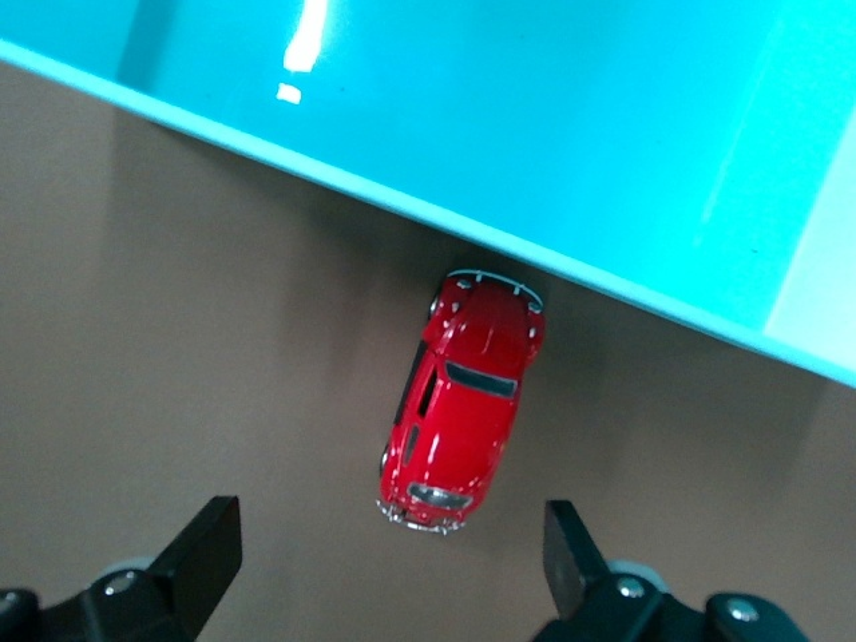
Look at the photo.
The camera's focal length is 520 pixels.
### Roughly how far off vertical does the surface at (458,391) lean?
84 deg

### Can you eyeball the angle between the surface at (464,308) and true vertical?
57 deg

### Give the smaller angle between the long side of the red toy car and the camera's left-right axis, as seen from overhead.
67 deg

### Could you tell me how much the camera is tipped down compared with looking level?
80 deg

